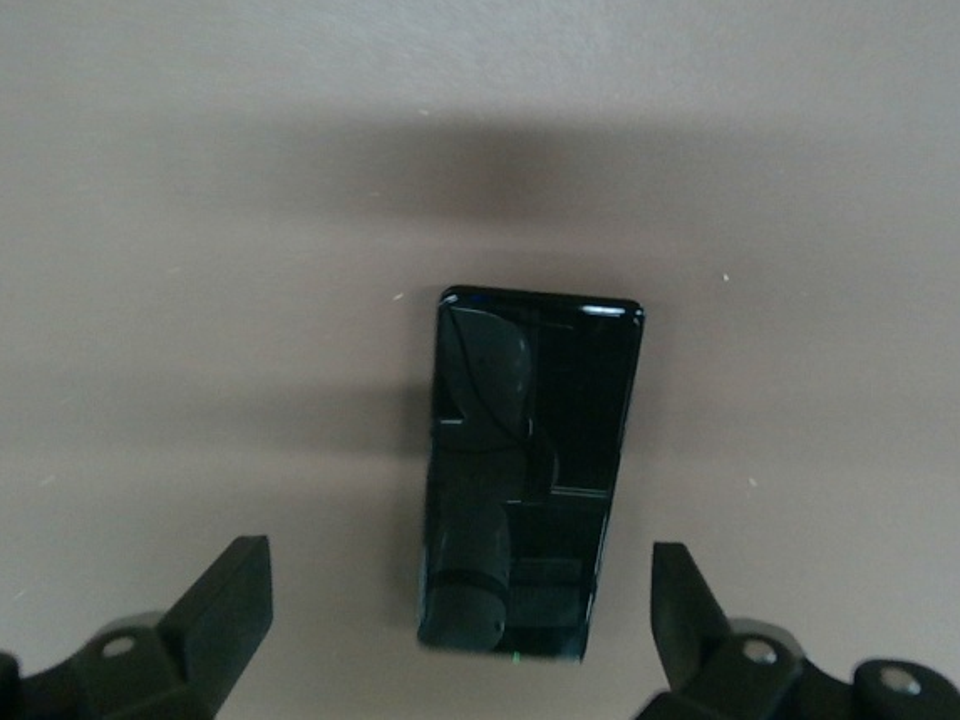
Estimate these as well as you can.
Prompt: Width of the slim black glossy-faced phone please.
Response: Approximately 6.9 cm.

